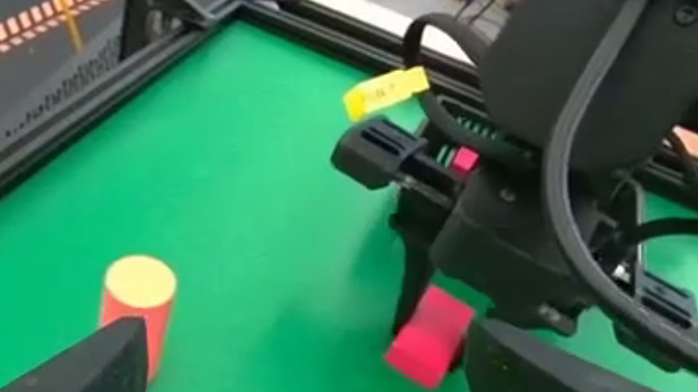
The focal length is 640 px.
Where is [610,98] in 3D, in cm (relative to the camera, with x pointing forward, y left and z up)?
(22.1, -8.2, 3.0)

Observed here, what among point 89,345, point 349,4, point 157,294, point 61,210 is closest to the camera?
point 89,345

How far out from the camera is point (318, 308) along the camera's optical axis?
36.0cm

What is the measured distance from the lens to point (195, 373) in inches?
11.74

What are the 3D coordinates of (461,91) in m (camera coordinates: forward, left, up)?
(0.612, -0.099, 0.095)

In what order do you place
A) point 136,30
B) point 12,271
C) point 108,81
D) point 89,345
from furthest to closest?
point 136,30, point 108,81, point 12,271, point 89,345

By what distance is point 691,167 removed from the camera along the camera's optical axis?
0.586m

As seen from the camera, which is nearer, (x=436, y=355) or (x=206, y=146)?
(x=436, y=355)

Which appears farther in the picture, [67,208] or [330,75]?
[330,75]

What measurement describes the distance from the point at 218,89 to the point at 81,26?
1.951m

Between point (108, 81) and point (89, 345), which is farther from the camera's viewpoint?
point (108, 81)

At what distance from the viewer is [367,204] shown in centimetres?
45.1

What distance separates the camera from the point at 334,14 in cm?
65.2

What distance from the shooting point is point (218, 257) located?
36.4cm

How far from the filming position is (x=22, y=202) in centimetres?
34.4

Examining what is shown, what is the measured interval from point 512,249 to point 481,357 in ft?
0.519

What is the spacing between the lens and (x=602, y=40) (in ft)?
0.695

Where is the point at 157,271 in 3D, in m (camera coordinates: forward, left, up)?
(0.260, 0.081, -0.032)

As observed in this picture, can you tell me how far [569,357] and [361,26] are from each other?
591 mm

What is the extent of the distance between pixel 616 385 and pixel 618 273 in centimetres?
25.7

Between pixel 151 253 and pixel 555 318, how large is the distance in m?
0.211

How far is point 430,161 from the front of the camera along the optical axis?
0.334 meters

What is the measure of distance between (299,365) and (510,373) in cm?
24.4
